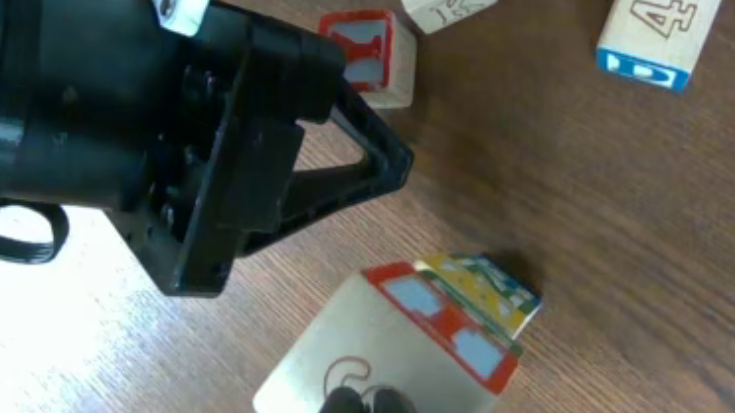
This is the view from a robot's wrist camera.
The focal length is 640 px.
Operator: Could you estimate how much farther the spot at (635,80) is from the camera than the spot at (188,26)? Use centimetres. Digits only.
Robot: 7.8
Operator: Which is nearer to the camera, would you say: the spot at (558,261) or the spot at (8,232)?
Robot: spot at (558,261)
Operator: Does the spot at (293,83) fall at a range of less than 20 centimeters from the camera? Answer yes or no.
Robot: yes
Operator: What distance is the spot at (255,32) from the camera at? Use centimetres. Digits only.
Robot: 13.6
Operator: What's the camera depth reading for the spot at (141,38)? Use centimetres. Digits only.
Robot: 15.0
